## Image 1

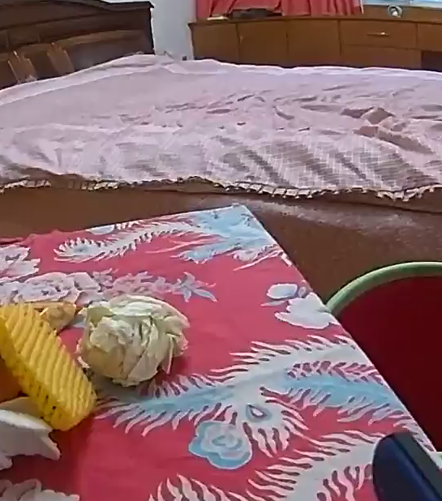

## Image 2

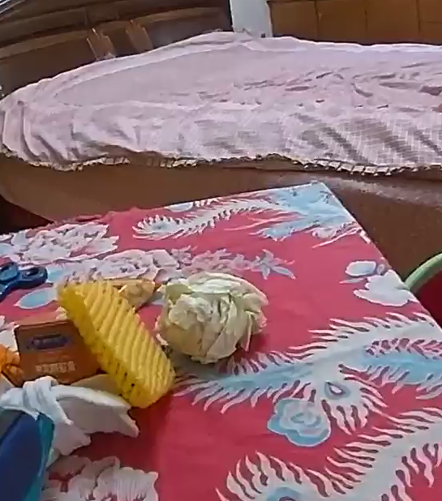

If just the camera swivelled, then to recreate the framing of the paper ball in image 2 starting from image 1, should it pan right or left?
left
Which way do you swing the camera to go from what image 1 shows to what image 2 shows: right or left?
left
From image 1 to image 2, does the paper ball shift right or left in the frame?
right
